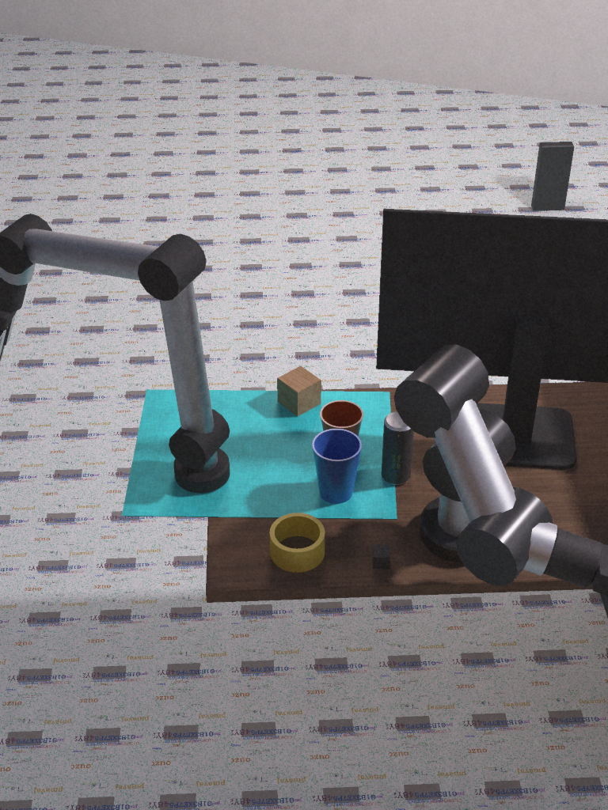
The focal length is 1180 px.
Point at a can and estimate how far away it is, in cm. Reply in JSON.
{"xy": [397, 450], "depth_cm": 206.5}
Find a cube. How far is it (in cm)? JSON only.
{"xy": [299, 391], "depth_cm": 223.5}
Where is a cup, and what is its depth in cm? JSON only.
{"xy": [336, 463], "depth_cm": 200.8}
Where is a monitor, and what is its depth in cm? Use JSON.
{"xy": [500, 309], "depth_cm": 204.3}
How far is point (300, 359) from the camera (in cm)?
342.2
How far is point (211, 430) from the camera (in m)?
2.06
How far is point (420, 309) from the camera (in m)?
2.06
